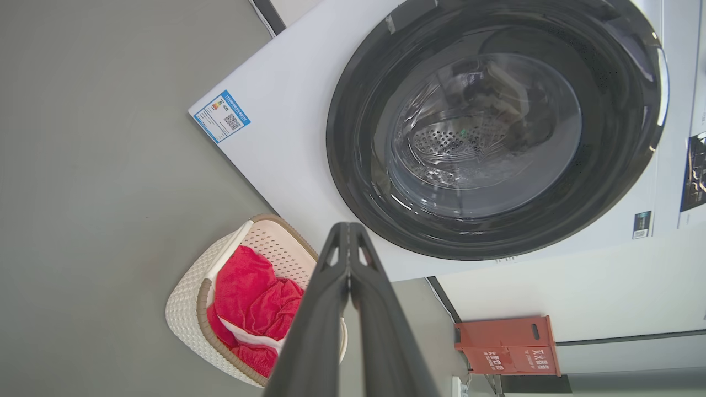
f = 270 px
viewer distance to the spot at (447,162) (m) = 0.565
the spot at (375,229) distance from lens (m) = 0.624
range to the spot at (341,183) (m) = 0.570
